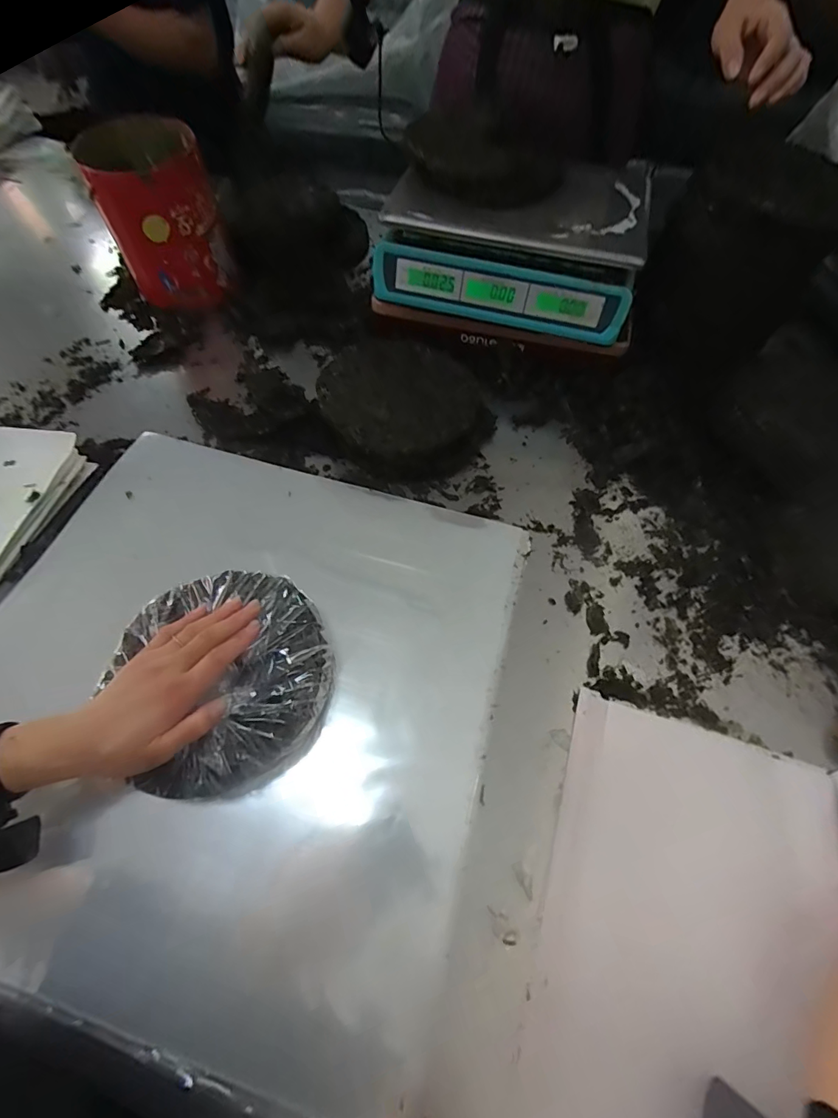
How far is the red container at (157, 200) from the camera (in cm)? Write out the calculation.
Endpoints: (119, 117), (208, 309)
Physical span ≈ 28.9 cm
Span in the image = √((208 - 119)² + (309 - 117)²) = 212 px
Focal length ≈ 460 px
Depth = focal length × physical span / span in the image = 460 × 28.9 / 212 = 62.7 cm
